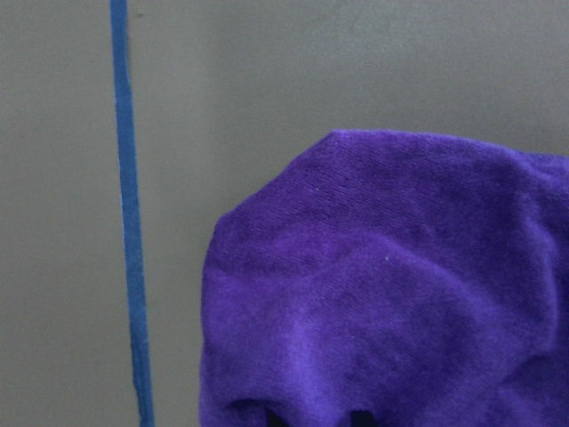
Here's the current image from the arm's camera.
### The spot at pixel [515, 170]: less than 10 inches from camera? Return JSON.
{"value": true}

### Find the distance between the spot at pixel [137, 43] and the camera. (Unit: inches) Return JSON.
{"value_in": 8.2}

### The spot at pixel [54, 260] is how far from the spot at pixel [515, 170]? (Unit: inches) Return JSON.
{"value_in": 8.9}

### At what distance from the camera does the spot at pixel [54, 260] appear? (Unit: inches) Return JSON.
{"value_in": 8.6}

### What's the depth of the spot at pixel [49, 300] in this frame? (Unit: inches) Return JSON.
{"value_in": 8.6}

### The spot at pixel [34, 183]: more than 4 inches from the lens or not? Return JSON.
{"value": true}

